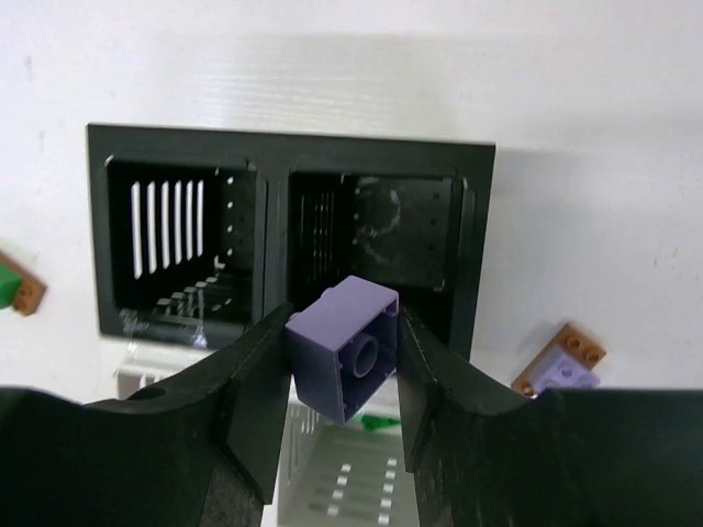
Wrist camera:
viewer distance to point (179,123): 0.33m
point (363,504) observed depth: 0.24m
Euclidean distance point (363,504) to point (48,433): 0.24m
